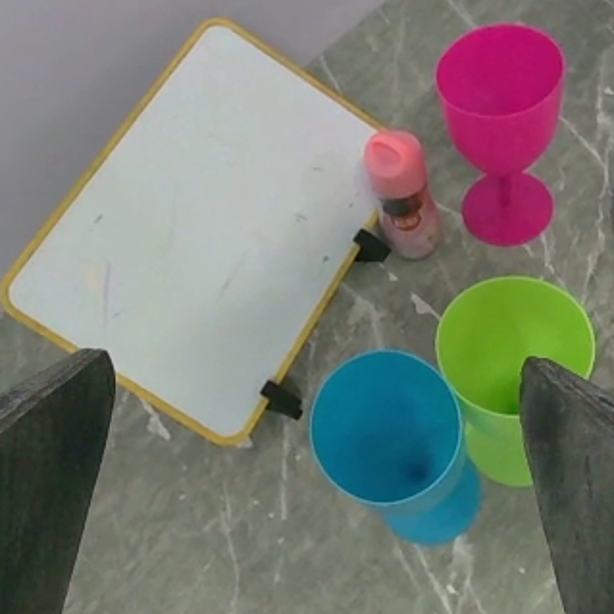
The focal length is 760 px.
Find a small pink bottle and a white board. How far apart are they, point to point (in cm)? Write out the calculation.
Small pink bottle: pixel (410, 224), depth ≈ 58.4 cm
White board: pixel (197, 253), depth ≈ 58.5 cm
Difference in the image plane ≈ 16.7 cm
Depth difference = 58.5 - 58.4 = 0.1 cm
Distance = sqrt(difference in the image plane^2 + depth difference^2) = sqrt(16.7^2 + 0.1^2) = 16.7 cm
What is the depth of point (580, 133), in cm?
65.2
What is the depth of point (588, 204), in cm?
61.8
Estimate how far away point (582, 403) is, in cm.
11.6
